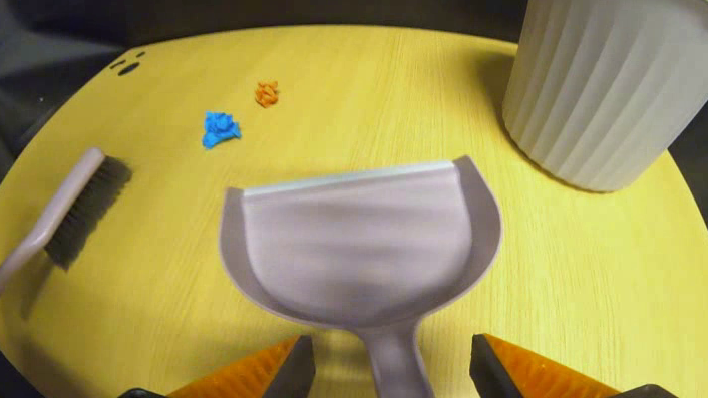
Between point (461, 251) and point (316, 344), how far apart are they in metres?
0.125

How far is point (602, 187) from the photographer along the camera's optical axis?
23.5cm

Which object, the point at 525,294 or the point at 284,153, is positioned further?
the point at 284,153

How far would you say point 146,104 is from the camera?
395 mm

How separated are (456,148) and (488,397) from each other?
0.254 m

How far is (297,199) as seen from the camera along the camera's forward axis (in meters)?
0.256

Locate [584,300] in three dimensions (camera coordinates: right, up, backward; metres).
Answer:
(0.173, -0.088, -0.187)

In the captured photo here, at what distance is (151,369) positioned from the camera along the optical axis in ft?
0.575

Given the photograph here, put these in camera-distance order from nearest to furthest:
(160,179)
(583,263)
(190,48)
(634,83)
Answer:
(634,83) < (583,263) < (160,179) < (190,48)

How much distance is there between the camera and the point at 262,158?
30.2 centimetres

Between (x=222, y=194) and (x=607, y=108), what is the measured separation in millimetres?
328

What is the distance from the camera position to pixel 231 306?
211mm

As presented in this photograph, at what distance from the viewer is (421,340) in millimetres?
186

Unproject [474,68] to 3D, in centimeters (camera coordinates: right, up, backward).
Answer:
(16.7, 21.4, -40.0)

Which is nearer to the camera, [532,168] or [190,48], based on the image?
[532,168]

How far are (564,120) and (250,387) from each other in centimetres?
28.2

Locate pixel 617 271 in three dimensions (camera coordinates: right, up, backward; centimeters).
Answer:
(21.9, -6.9, -19.6)

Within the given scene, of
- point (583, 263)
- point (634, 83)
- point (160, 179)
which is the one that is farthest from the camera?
point (160, 179)

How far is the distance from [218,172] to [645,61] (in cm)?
36.8

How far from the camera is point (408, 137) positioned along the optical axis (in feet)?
1.020

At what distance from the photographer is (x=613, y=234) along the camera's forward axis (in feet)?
0.717

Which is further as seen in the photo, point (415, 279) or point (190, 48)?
point (190, 48)

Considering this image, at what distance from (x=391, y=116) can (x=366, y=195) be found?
0.430 feet
